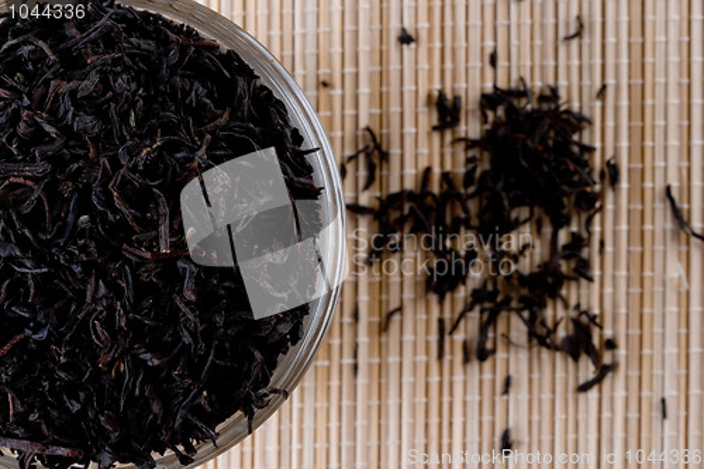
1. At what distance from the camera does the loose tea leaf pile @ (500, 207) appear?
roughly 0.231 m
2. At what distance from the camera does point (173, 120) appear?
roughly 0.182 m
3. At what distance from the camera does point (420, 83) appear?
roughly 0.234 m
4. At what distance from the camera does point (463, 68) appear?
roughly 0.234 m
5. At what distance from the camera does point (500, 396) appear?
roughly 0.236 m
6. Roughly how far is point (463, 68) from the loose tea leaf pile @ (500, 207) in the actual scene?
roughly 0.033 m
